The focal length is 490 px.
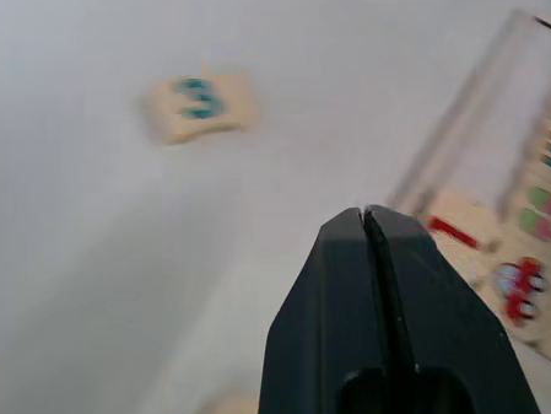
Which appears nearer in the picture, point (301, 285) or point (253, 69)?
point (301, 285)

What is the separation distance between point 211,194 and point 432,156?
92 millimetres

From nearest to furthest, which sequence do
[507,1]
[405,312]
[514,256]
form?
1. [405,312]
2. [514,256]
3. [507,1]

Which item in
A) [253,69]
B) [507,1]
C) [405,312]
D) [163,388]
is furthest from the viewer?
[507,1]

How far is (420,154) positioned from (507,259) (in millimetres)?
54

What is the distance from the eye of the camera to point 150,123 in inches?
7.36

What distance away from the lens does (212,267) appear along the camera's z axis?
16.3 centimetres

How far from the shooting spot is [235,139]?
0.189m

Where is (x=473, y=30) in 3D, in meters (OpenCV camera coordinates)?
(0.106, -0.095, 0.245)

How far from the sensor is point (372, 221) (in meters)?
0.087

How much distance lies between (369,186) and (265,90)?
0.060 meters

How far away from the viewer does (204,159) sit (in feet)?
0.599

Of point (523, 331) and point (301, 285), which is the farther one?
point (523, 331)

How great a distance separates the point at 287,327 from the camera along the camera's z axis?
0.068 metres

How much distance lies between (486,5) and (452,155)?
11.9cm

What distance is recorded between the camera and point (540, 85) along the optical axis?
0.747ft

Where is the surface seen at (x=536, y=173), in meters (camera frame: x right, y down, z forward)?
(0.111, -0.014, 0.196)

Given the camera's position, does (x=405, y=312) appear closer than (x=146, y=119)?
Yes

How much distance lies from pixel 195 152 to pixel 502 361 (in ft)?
0.464

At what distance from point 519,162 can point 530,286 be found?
58 mm

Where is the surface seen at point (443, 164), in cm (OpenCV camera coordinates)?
(7.0, -1.8, 19.5)

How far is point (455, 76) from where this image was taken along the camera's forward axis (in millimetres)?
224

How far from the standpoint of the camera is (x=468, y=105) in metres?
0.215
